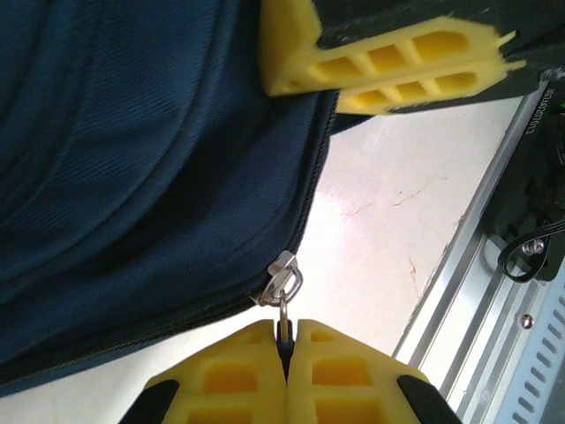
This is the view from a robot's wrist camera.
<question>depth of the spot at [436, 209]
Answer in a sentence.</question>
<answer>Relative to the camera, the spot at [436, 209] sits at a depth of 21.0 cm.</answer>
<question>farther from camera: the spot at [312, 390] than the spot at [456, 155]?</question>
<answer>nope</answer>
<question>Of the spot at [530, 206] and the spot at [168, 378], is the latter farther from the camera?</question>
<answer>nope</answer>
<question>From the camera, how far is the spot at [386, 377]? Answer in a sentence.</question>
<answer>The picture puts the spot at [386, 377] at a depth of 6.3 cm.</answer>
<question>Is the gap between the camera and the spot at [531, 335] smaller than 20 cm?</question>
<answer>nope</answer>
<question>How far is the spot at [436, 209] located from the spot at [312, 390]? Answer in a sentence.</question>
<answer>The distance separating the spot at [436, 209] and the spot at [312, 390] is roughly 17.7 cm.</answer>
